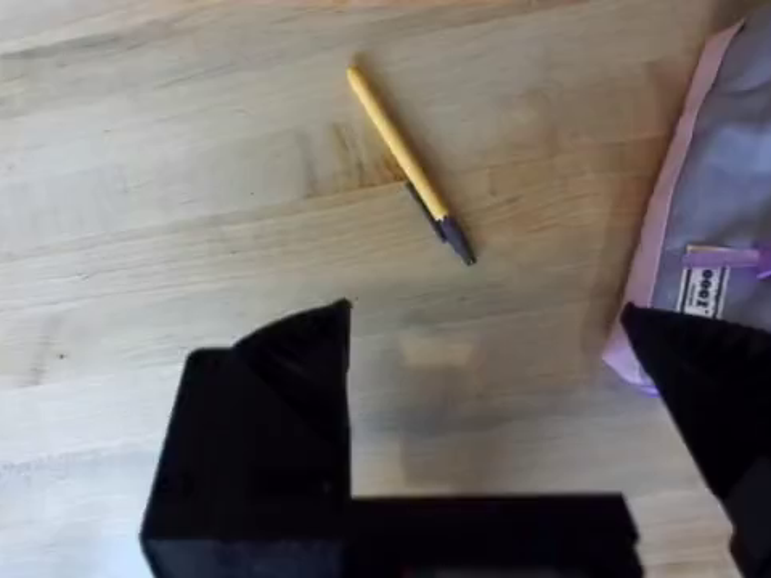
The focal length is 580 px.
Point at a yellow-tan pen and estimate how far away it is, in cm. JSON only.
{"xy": [420, 187], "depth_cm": 35.9}
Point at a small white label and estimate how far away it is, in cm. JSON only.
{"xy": [702, 286], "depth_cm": 29.5}
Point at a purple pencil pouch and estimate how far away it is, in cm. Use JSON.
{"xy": [752, 249], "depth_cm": 28.1}
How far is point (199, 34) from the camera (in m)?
0.393
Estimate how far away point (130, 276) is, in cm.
38.6
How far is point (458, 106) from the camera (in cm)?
37.0
